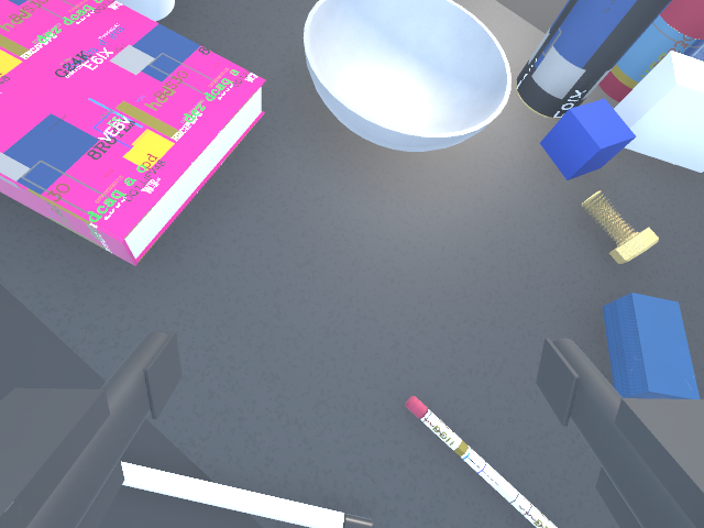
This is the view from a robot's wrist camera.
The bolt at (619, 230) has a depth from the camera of 29.7 cm.
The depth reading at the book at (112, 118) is 24.2 cm.
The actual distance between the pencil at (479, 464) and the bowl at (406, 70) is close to 27.3 cm.
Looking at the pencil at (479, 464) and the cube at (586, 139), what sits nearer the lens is the pencil.
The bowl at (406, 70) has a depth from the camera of 33.9 cm.
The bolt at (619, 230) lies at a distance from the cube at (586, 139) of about 6.6 cm.
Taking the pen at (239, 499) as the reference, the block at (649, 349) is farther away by 5.5 cm.
